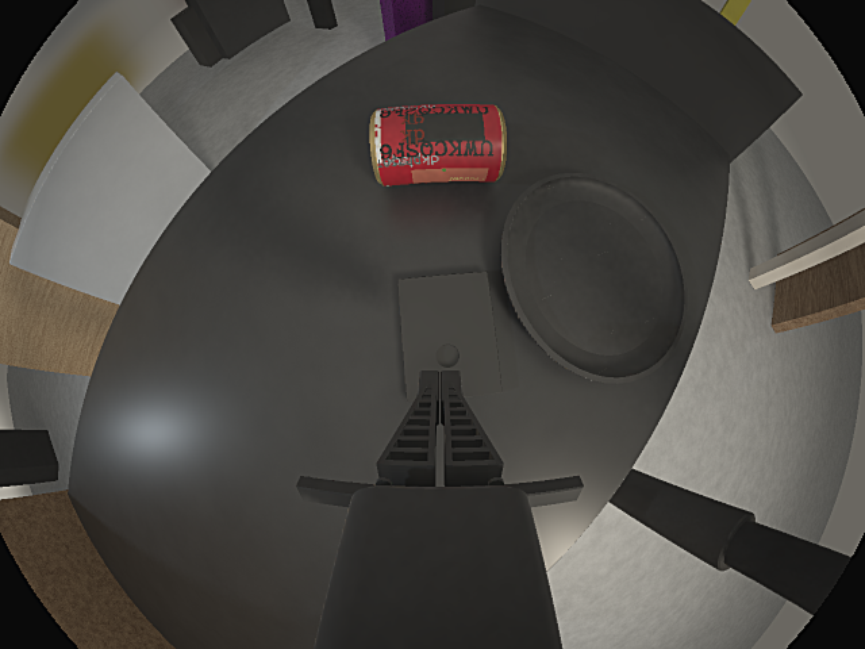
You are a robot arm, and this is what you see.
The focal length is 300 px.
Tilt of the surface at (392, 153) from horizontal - 55 degrees
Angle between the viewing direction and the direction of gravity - 11 degrees
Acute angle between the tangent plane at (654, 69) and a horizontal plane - 90 degrees
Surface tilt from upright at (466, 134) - 56 degrees
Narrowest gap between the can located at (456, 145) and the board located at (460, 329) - 3.3 inches
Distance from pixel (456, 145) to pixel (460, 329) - 5.8 inches
